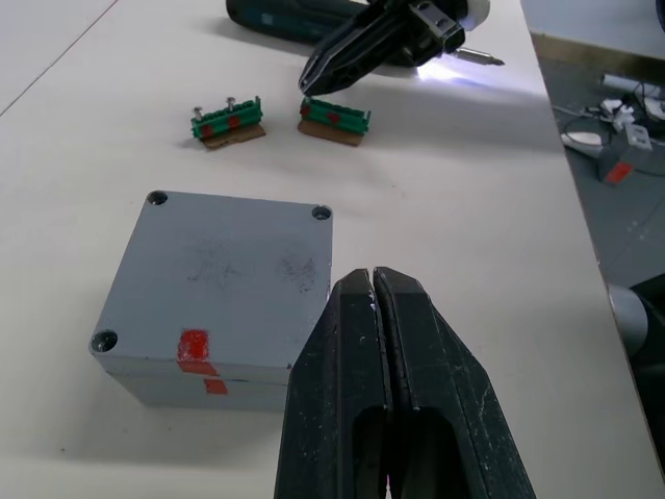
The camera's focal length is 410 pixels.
Along the camera's viewing axis, the surface at (280, 17) is 32.6 centimeters out.
From the viewpoint of this photo, the lid at (233, 275) is 14.6 centimeters away.
The depth at the surface at (201, 338) is 13.0 centimeters.
Looking through the camera, the surface at (421, 201) is about 26.4 centimeters away.
From the viewpoint of this photo, the surface at (162, 315) is 13.3 centimeters away.
Seen from the camera, the surface at (212, 241) lies at a depth of 15.4 centimeters.
As the crow flies, the lid at (233, 275) to the surface at (157, 377) is 4.3 centimeters.
